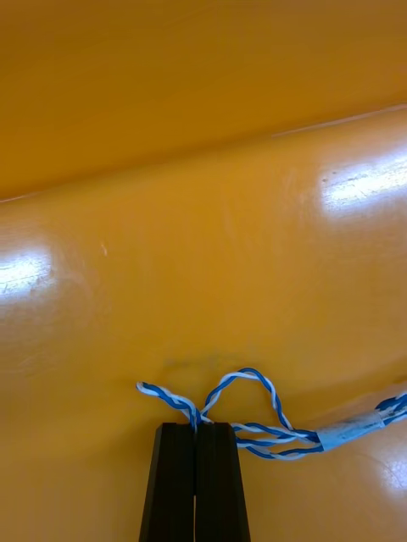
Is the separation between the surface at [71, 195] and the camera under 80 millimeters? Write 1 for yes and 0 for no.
0
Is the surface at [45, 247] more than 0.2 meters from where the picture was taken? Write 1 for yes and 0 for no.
0
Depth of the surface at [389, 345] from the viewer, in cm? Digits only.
10.7
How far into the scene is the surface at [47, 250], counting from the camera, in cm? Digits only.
10.3
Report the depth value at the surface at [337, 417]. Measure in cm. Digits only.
10.8
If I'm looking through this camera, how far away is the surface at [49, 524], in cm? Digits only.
10.9
